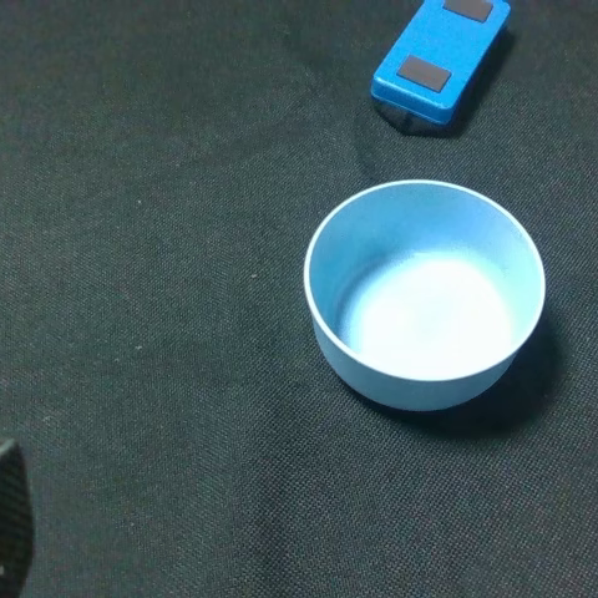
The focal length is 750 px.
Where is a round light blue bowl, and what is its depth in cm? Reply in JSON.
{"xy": [424, 274], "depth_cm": 41.3}
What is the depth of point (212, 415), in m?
0.378
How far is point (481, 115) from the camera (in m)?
0.473
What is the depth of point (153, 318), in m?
0.404
